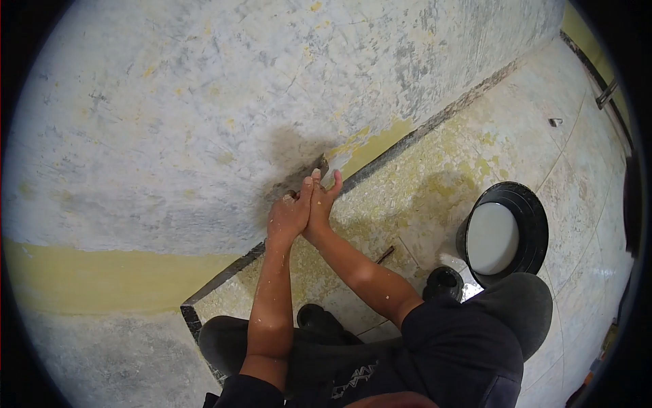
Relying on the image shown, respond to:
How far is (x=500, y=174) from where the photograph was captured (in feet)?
1.600

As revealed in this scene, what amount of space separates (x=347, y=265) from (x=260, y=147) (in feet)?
0.828

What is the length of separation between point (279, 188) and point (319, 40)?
0.310 m

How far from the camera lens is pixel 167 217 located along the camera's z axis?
307mm

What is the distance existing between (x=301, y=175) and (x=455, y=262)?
51.1 centimetres

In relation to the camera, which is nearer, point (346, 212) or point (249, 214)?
point (249, 214)

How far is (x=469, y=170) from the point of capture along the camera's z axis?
54.0 centimetres

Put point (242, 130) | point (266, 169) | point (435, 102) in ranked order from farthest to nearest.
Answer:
1. point (435, 102)
2. point (266, 169)
3. point (242, 130)

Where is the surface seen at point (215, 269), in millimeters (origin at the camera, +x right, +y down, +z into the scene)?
(-379, 228, 645)

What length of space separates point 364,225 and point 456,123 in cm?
48.4

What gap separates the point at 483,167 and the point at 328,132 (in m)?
0.536

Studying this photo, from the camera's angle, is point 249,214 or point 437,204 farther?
point 437,204

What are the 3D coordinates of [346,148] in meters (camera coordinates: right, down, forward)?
(0.054, -0.123, 0.442)

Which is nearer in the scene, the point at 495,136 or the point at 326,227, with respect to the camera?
the point at 326,227

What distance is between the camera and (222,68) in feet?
0.550

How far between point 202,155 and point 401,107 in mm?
404

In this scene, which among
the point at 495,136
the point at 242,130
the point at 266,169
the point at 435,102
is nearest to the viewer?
the point at 242,130

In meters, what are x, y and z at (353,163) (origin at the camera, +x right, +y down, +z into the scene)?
(0.079, -0.104, 0.512)

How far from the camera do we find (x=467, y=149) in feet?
1.792

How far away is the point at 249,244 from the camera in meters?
0.623

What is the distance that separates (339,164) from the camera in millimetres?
490

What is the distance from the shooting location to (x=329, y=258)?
0.382m

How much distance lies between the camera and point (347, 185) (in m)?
0.628
